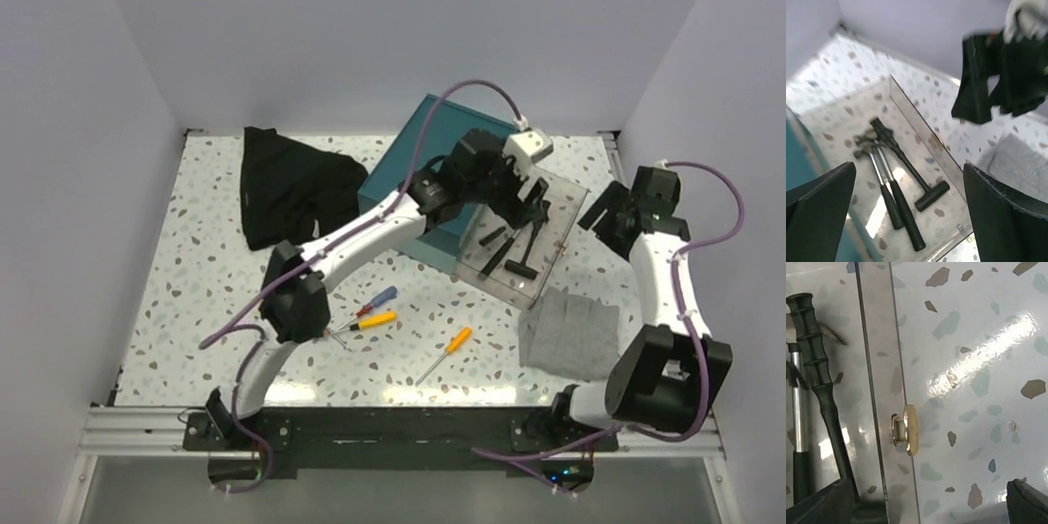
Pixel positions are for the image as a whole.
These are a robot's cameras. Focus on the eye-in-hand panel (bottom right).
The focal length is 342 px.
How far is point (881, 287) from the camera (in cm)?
27.9
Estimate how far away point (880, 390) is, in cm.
29.7
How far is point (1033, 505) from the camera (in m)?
0.112
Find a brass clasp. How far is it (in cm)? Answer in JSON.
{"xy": [905, 430], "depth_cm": 25.3}
